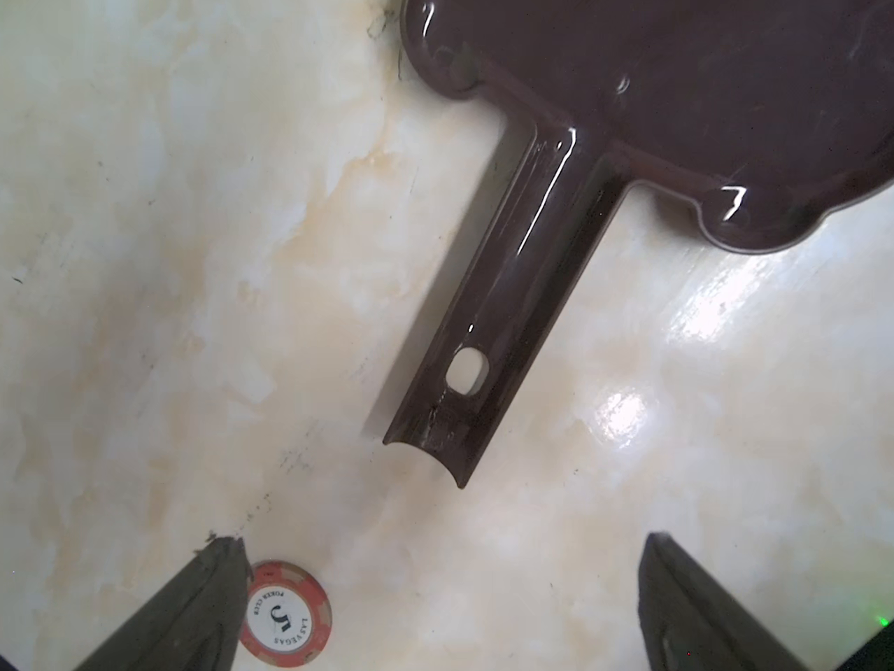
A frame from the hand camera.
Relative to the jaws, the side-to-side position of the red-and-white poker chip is 57 mm left.
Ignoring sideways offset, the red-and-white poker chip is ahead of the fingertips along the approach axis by 49 mm.
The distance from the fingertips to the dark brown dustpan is 149 mm.
